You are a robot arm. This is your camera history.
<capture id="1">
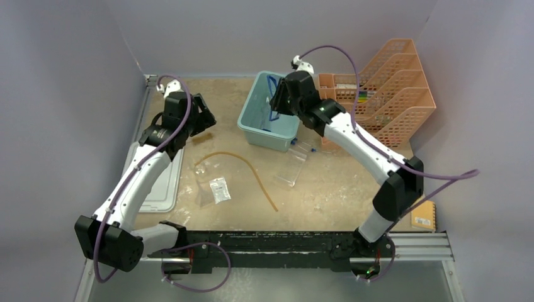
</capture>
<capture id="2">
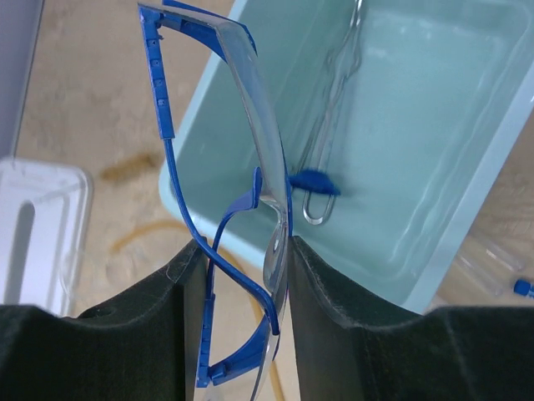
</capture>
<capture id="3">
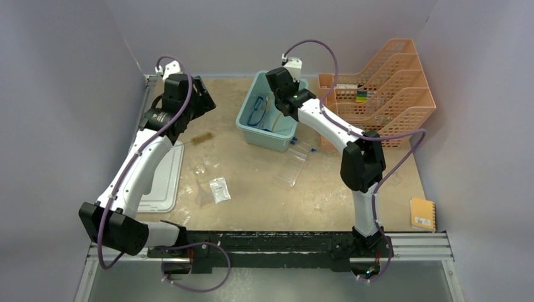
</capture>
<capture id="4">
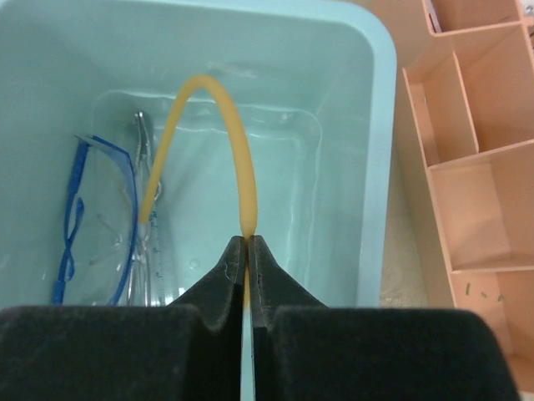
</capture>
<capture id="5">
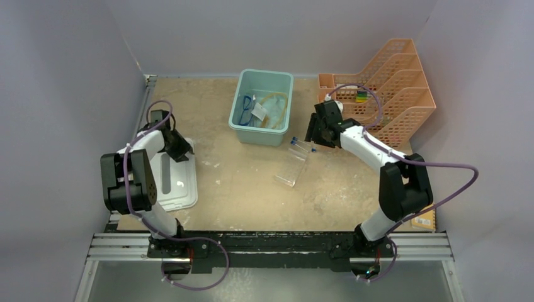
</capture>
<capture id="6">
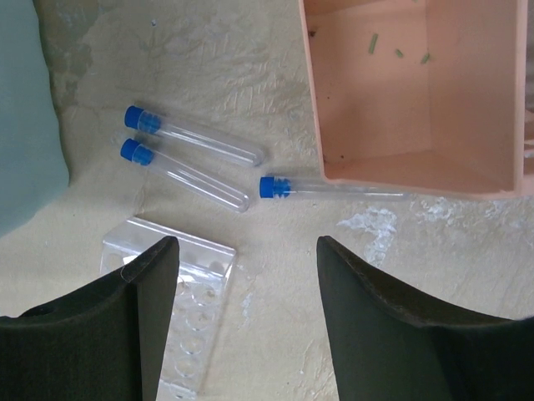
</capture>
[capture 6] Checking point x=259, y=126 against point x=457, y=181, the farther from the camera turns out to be point x=259, y=126.
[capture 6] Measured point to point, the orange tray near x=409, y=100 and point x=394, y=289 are 137 mm apart.
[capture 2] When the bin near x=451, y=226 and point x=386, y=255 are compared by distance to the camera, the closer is the bin near x=451, y=226.
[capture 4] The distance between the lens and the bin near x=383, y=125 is 175 mm.
